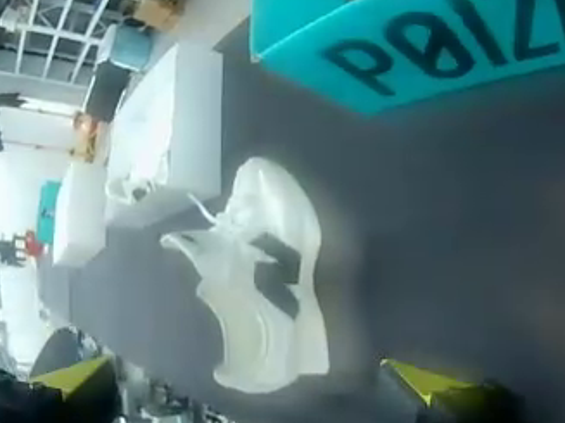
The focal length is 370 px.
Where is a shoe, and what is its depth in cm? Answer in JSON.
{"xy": [253, 259], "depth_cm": 39.0}
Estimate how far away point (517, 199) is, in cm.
24.6
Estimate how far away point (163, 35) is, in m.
3.133
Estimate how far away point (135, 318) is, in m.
0.893
